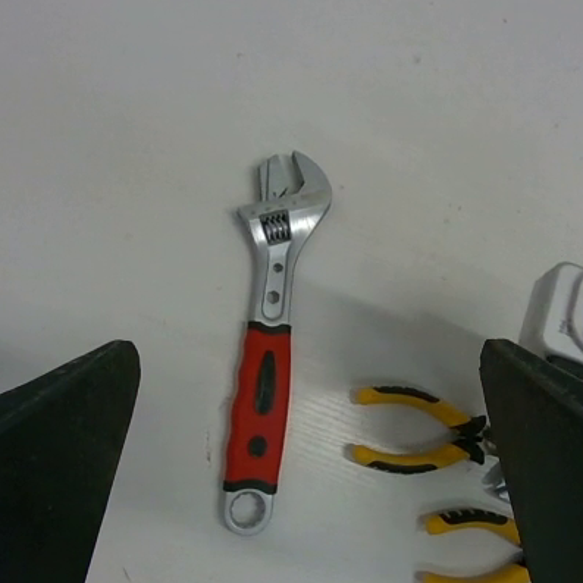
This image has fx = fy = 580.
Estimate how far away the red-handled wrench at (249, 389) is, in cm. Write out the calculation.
Physical size ≈ 25.0 cm
Edge pixels: (224, 523), (294, 151)
Apparent size = √((294 − 224)² + (523 − 151)²) = 379 px
Distance = focal length × physical size / apparent size = 580 × 25.0 / 379 = 38.3 cm
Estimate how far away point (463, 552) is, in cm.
39.2
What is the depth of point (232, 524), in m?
0.351
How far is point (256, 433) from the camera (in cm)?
35.8
